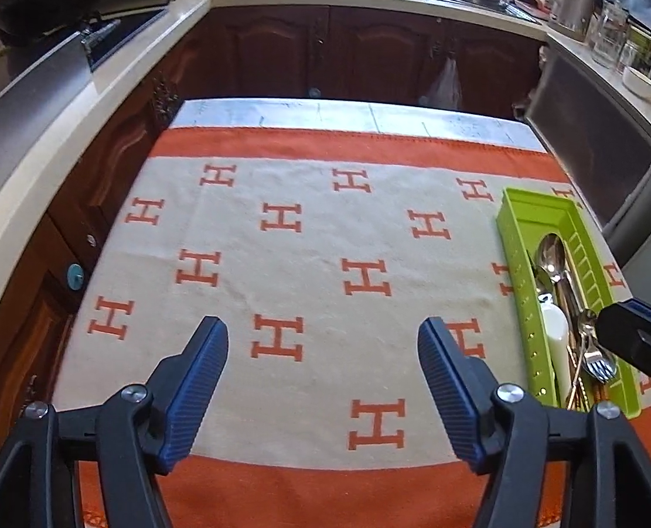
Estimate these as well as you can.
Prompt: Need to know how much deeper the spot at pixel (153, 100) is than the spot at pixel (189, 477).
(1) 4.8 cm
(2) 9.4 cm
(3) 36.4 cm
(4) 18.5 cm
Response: (3)

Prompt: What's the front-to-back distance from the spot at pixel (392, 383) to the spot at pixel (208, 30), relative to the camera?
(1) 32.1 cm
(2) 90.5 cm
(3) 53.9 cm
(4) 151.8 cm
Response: (3)

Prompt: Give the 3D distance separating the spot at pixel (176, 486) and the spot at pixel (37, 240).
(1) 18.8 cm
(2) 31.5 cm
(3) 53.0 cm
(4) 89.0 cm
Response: (2)

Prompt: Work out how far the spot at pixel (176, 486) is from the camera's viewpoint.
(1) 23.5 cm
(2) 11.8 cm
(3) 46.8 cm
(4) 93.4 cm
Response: (1)

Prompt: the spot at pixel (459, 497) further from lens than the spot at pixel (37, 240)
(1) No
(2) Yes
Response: (1)

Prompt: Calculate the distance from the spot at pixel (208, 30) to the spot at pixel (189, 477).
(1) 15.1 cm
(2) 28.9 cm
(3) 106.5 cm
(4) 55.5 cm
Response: (3)

